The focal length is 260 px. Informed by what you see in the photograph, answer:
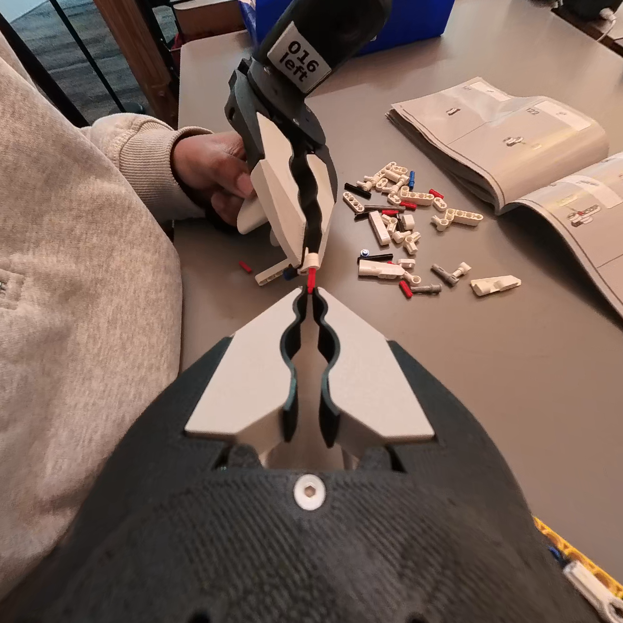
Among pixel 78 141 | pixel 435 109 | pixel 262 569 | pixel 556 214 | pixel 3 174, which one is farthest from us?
pixel 435 109

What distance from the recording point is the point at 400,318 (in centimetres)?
21.1

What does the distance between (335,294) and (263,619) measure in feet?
0.653

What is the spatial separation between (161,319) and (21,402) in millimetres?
85

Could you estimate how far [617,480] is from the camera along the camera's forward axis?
154 mm

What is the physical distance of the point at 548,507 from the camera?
0.152 m

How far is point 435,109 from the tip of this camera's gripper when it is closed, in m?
0.305

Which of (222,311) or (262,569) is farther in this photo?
(222,311)

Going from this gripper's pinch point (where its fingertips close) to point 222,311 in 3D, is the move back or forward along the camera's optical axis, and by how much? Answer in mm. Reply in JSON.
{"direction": "forward", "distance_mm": 74}

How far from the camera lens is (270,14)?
0.323 meters

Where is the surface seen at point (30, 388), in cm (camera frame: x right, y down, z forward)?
(-15.2, 4.2, 14.1)

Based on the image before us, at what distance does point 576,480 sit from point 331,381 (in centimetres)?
18.9

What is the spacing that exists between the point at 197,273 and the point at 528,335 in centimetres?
28.0

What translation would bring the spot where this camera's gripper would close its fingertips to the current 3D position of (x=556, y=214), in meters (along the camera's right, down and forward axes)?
(0.194, -0.062, 0.054)

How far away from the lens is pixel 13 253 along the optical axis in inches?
5.91

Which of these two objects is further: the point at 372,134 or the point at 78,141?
the point at 372,134

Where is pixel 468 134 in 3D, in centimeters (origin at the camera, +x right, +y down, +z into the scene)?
(16.3, -18.5, 27.2)

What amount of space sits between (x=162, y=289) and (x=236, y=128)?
0.130m

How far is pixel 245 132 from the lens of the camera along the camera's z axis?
15.5 cm

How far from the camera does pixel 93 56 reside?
84.94 inches

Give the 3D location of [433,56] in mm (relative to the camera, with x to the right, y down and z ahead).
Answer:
(174, -366, 375)

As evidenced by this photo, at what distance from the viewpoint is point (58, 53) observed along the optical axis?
2230 mm

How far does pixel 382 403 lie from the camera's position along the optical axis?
72 millimetres

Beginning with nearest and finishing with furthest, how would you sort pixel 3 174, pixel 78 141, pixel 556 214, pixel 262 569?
pixel 262 569 → pixel 3 174 → pixel 78 141 → pixel 556 214

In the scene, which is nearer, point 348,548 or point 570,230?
point 348,548

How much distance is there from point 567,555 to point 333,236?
0.785 feet

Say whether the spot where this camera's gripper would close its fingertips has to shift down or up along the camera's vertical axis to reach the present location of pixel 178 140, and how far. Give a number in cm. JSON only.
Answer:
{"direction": "up", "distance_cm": 13.2}
